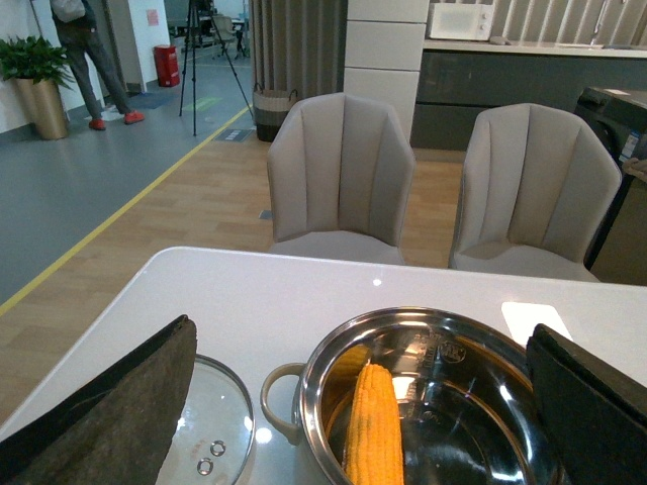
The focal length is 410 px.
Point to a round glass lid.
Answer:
(207, 440)

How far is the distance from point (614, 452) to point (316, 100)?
4.484ft

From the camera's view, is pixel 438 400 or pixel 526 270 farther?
pixel 526 270

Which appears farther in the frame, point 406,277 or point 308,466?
point 406,277

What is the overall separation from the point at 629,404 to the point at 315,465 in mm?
277

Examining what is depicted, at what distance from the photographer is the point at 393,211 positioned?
1.338 meters

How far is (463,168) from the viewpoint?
1.243m

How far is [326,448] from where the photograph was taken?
0.310 meters

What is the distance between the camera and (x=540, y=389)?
0.308 feet

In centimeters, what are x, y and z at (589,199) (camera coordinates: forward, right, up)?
(123.7, 82.6, 15.2)

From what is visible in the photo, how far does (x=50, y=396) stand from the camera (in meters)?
0.509

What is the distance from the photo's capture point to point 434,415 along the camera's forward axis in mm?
451

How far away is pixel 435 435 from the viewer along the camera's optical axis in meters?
0.434

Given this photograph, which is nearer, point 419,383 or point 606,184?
point 419,383

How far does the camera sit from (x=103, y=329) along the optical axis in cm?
61.6

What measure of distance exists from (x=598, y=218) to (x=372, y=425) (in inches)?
48.76

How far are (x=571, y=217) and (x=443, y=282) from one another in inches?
32.09

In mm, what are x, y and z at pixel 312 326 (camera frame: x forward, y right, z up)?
(641, -16, -124)
